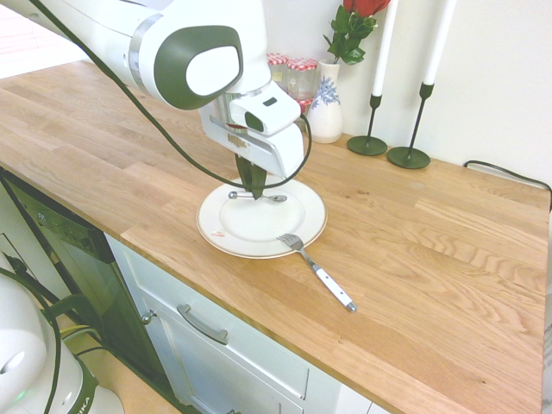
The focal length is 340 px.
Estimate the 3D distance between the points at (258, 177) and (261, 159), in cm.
6.4
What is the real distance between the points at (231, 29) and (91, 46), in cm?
15.8
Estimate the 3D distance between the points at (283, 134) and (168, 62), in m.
0.172
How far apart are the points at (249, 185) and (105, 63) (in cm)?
28.6
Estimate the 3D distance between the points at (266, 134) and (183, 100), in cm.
11.9
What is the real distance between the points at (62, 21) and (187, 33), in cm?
12.9
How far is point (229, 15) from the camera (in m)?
0.360
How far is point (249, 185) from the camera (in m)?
0.595
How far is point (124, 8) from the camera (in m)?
0.372
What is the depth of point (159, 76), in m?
0.337
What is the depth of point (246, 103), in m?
0.436
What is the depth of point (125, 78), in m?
0.388
